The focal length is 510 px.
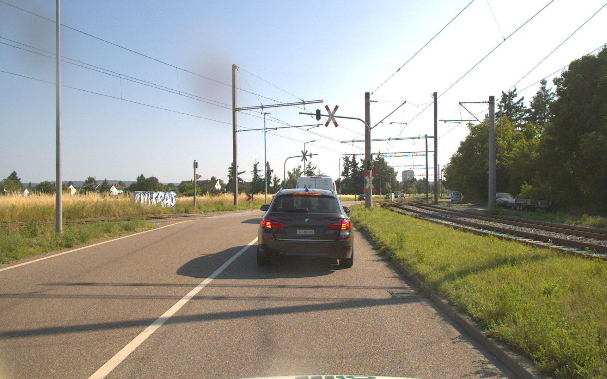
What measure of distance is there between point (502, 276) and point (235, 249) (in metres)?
6.94

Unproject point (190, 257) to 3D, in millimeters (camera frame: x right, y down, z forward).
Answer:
(-2504, 1451, 10850)

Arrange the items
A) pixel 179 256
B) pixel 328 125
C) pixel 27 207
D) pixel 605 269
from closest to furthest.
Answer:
pixel 605 269, pixel 179 256, pixel 27 207, pixel 328 125

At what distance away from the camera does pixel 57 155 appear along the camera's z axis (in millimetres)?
13256

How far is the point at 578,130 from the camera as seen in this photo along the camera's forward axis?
33.7 m

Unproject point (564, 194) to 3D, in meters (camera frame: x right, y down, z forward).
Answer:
(18.22, 0.53, 36.30)

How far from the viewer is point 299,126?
37399mm

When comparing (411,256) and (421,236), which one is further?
(421,236)

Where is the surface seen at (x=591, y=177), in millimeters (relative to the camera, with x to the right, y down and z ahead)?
(17425, -559, 31401)

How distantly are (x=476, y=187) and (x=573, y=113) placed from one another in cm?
2996

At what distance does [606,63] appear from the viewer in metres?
34.1

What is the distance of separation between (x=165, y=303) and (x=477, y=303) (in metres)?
3.90

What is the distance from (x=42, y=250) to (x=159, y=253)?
8.13ft

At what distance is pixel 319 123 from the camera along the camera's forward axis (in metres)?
36.7

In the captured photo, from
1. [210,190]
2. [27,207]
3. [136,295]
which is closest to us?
[136,295]

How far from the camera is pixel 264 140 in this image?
4984 centimetres

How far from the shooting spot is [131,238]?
14511 millimetres

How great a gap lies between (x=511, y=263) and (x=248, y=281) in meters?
4.11

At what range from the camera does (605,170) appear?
95.3 feet

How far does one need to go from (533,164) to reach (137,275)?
3519 centimetres

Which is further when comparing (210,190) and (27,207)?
(210,190)

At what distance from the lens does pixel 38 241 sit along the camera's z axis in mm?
12134

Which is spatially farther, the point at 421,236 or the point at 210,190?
the point at 210,190
